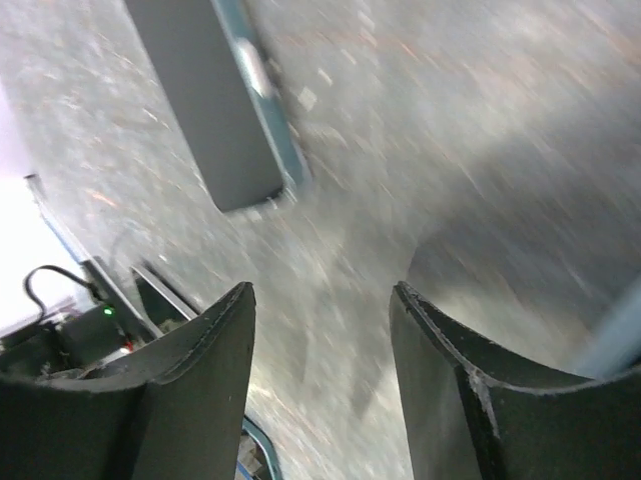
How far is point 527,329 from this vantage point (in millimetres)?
129

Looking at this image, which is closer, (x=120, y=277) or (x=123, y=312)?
(x=120, y=277)

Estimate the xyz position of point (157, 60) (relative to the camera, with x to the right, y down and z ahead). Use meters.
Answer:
(-0.084, -0.092, 0.223)

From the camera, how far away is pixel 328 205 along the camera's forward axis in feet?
0.567

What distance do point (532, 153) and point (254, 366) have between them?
0.245m

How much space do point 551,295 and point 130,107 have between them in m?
0.258

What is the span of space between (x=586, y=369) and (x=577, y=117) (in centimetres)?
7.0

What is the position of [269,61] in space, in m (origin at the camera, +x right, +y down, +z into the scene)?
(-0.019, -0.067, 0.163)

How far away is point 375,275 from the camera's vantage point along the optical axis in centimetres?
17.0

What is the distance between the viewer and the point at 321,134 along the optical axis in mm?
159

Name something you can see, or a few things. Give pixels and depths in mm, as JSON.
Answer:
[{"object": "dark phone", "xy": [210, 110], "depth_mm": 207}]

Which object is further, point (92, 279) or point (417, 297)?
point (92, 279)

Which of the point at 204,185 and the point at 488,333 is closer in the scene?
the point at 488,333

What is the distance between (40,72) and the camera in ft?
1.258

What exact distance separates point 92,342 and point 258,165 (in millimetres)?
418

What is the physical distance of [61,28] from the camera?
0.303 meters

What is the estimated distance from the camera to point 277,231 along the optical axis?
8.19 inches

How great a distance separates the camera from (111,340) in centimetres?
52.0
